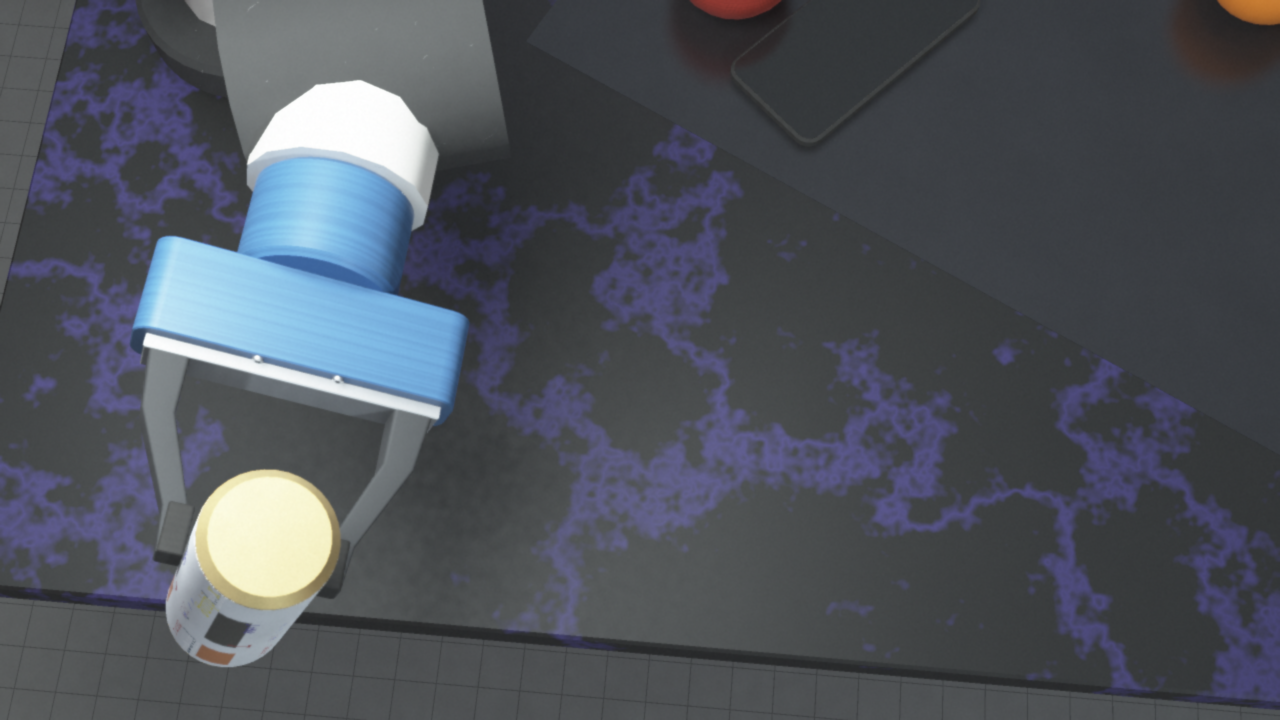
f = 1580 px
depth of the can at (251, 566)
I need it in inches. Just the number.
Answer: 22.6
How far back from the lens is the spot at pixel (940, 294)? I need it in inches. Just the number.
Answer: 36.8
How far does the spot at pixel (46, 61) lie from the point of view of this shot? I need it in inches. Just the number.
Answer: 66.4
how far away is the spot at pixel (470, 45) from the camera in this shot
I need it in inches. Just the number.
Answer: 27.2
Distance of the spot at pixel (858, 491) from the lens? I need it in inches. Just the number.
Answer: 35.2
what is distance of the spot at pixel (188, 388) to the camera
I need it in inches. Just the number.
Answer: 36.1
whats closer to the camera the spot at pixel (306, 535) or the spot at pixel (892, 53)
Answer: spot at pixel (306, 535)
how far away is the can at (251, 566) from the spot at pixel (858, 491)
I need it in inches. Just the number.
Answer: 16.3
